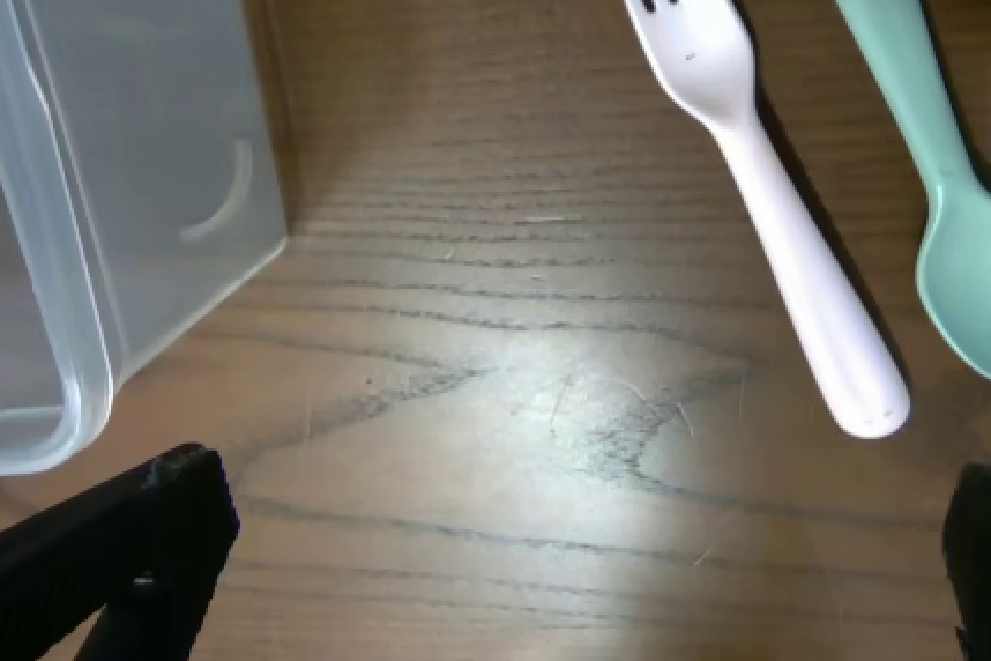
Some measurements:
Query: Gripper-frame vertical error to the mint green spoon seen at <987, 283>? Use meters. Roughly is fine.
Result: Down: 0.02 m
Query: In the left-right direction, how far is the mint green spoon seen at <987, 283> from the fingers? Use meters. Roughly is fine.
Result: Right: 0.11 m
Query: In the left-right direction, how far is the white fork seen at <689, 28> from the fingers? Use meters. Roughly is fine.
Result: Right: 0.03 m
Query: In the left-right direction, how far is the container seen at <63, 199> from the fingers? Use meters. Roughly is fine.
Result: Left: 0.09 m
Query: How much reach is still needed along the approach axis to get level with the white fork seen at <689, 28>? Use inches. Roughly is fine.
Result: 5 in
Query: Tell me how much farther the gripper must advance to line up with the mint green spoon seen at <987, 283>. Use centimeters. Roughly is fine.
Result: 10 cm
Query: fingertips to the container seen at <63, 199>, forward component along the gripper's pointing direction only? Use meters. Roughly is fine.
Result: 0.05 m
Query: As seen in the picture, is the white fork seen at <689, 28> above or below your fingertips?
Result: Above
